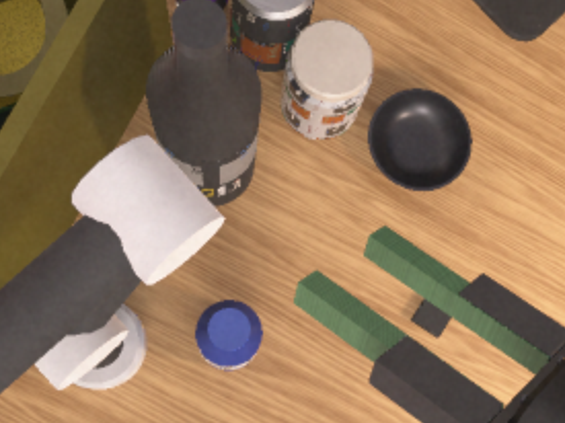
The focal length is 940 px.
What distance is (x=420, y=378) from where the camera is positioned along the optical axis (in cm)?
39.7

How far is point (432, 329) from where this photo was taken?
31.02 inches

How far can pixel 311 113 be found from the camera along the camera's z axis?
2.492 feet

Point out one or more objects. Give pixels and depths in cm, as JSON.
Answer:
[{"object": "can", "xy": [270, 1], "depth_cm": 72.2}, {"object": "bottle", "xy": [206, 103], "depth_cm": 59.5}, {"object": "bowl", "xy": [420, 140], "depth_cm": 83.0}]

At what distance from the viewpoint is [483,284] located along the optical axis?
453 millimetres

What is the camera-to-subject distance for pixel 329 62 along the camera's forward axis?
0.723 meters
